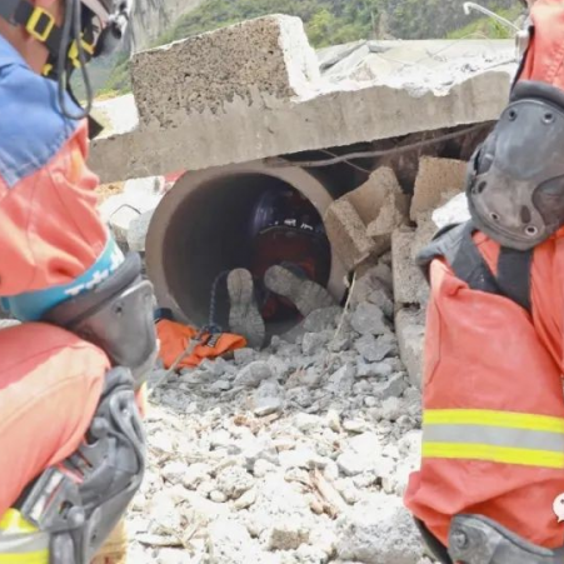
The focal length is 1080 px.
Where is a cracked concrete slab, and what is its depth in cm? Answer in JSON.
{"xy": [297, 98], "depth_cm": 293.5}
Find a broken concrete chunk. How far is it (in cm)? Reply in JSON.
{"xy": [223, 70], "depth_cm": 303.1}
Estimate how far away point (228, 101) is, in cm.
304.1
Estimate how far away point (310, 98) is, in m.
2.93
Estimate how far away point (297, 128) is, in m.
2.96
